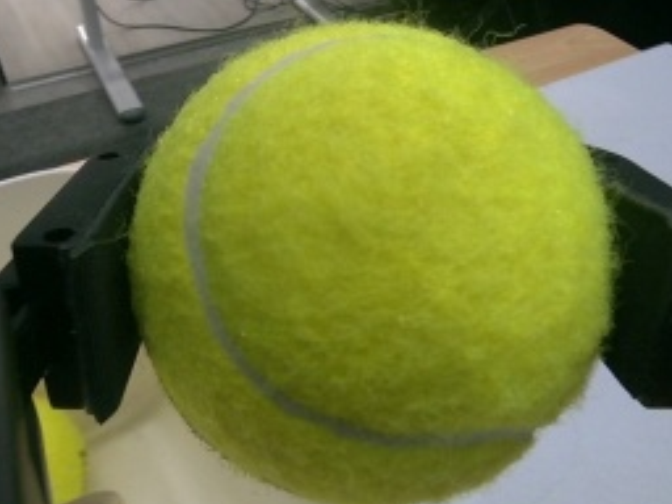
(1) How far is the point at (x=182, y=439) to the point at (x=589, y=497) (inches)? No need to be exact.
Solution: 8in.
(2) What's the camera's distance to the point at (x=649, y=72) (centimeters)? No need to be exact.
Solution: 58cm.
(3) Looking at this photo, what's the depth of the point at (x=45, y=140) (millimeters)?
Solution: 1449mm.
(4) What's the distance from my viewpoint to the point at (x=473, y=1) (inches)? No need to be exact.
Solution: 69in.
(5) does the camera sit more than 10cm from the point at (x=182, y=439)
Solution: Yes.
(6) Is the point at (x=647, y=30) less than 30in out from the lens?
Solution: No.
